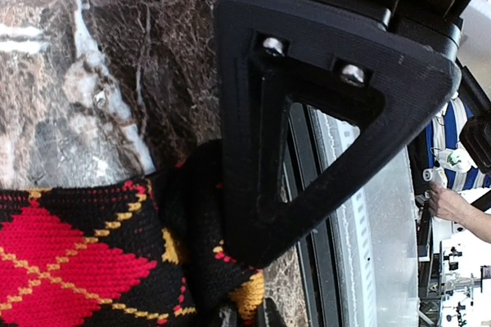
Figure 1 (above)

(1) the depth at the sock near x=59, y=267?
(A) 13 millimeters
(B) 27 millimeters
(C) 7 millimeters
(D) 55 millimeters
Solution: (D)
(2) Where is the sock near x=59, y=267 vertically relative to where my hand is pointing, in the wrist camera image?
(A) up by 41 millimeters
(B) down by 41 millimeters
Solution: (A)
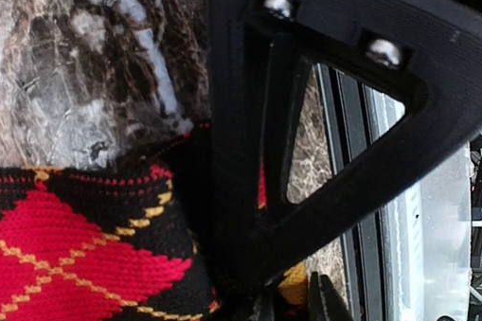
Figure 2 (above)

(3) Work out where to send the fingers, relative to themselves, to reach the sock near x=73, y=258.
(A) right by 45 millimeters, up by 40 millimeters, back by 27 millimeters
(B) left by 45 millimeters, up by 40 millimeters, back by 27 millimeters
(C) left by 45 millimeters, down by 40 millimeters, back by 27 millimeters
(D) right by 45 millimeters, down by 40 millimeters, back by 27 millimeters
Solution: (B)
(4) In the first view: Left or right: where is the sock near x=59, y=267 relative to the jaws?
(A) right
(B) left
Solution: (B)
